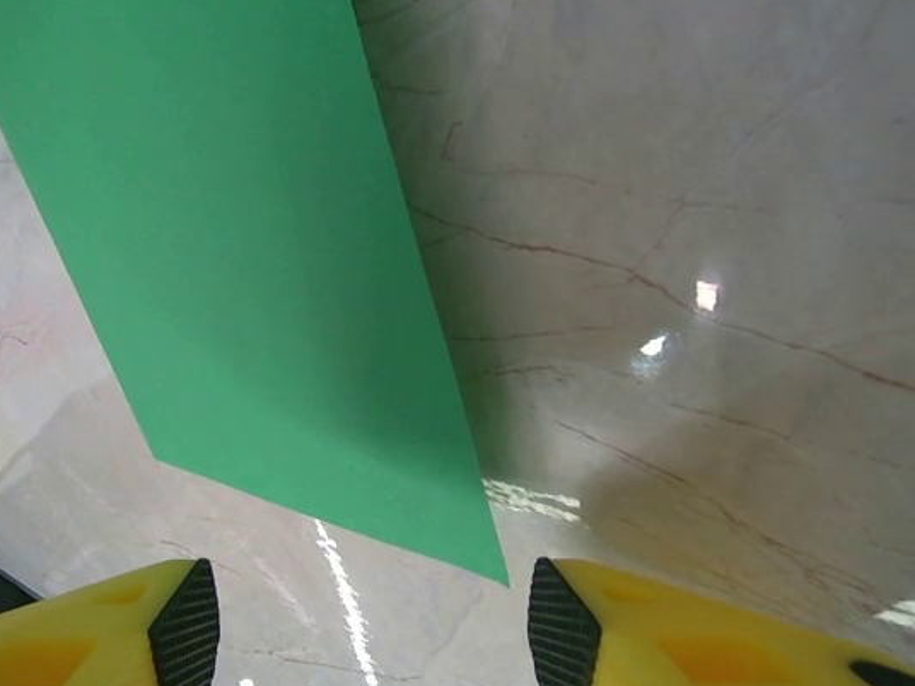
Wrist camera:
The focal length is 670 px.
In the wrist camera frame, the gripper points at the green sheet at (174, 81) by going up.
The lateral shift required before the jaws line up with the green sheet at (174, 81) is three centimetres left.
The green sheet at (174, 81) lies ahead of the gripper tips, along the gripper axis, by four centimetres.
